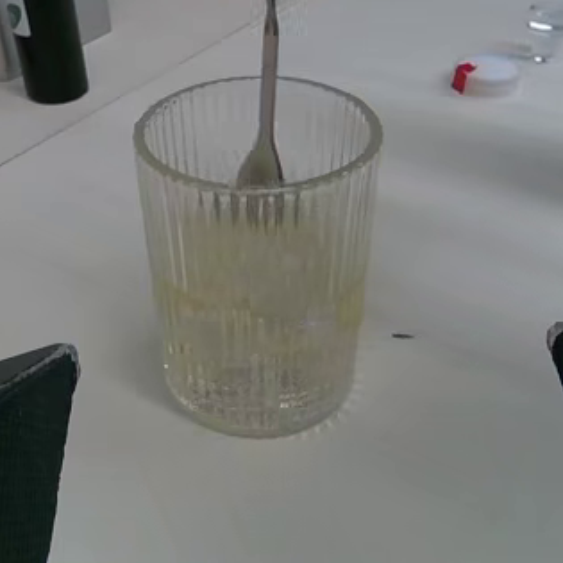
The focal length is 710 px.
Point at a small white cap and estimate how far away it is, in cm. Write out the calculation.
Pixel: (483, 74)
Edges: (453, 75), (519, 75)
Span in the image = 519 - 453 = 66 px
Real span ≈ 3.9 cm
Depth = focal length × real span / span in the image = 710 × 3.9 / 66 = 42.0 cm
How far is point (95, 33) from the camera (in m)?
0.489
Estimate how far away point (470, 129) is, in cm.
38.4
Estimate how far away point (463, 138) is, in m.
0.377
